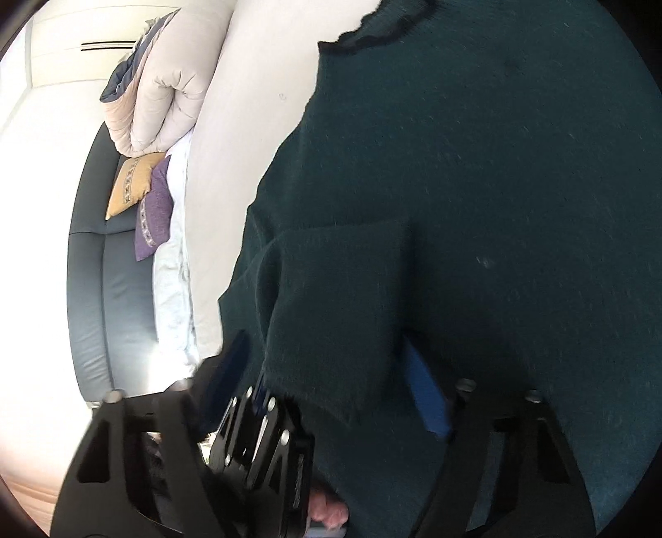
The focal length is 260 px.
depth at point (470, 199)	0.093 metres
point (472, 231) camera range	0.093 metres
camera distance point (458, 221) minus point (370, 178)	-0.033 metres
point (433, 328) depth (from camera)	0.104 metres
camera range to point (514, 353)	0.078 metres
